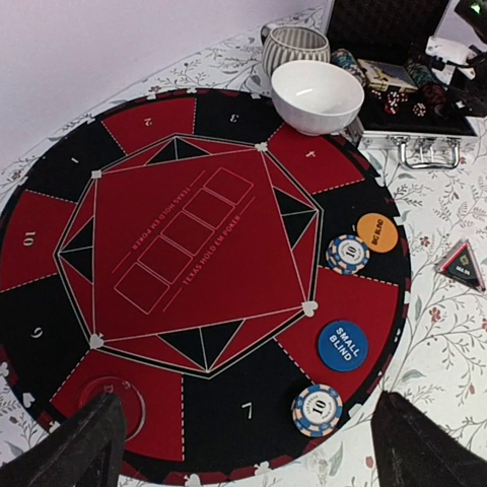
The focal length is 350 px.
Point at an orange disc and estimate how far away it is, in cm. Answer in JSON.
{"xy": [375, 228], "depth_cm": 36.3}
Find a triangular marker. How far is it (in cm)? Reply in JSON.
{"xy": [459, 266], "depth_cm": 34.5}
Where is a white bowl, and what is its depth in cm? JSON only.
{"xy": [317, 96], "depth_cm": 42.5}
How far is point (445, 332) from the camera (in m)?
0.311
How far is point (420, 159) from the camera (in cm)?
43.0
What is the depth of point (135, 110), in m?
0.447
